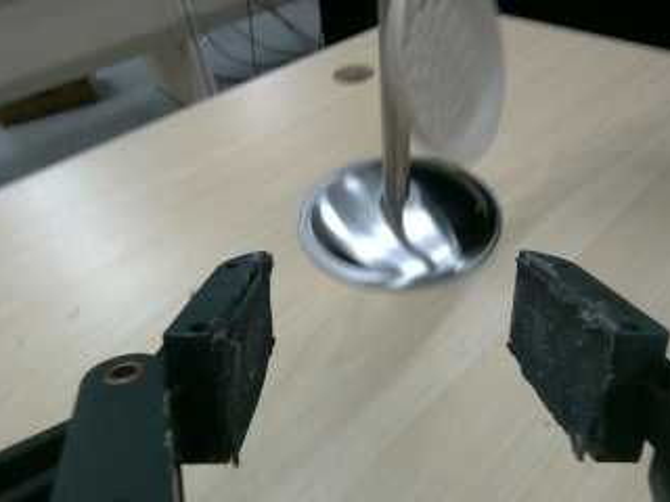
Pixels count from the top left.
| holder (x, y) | (331, 224) |
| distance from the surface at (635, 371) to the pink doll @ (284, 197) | not found |
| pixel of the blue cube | not in frame |
